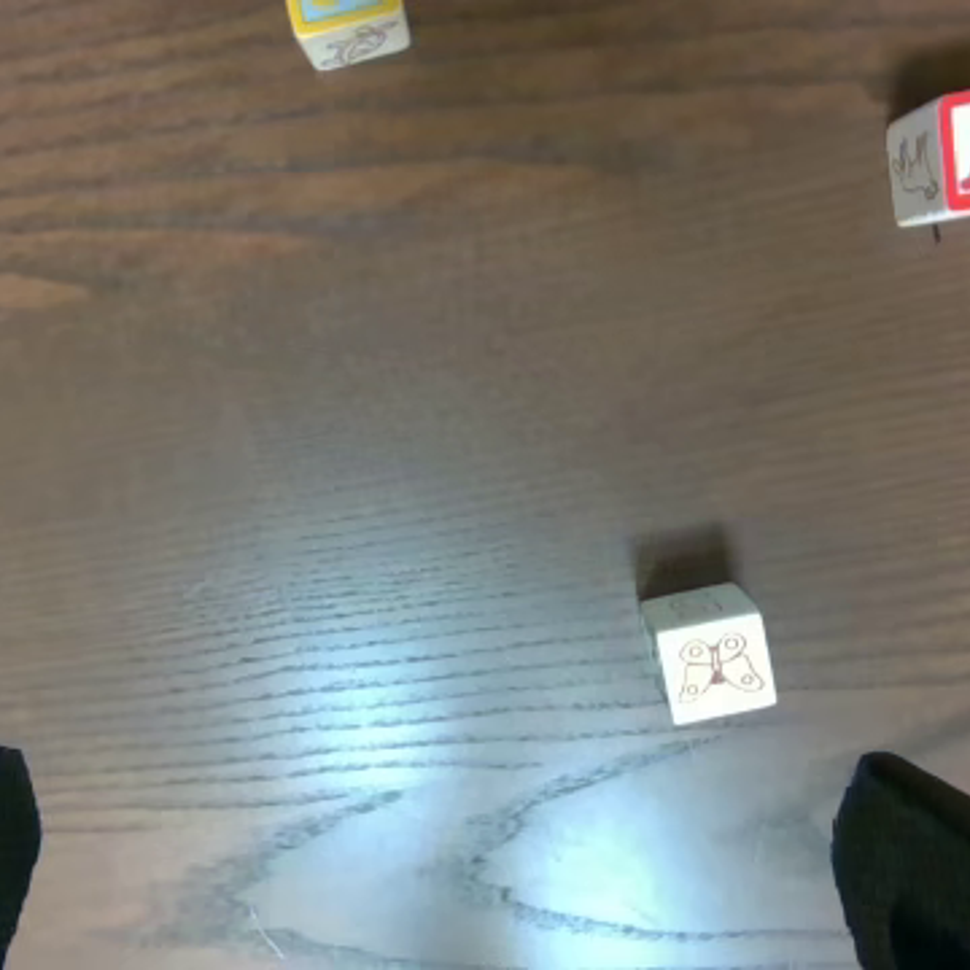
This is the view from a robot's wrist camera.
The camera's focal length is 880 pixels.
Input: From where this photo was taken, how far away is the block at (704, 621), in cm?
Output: 24.7 centimetres
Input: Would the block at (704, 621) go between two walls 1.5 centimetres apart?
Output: nope
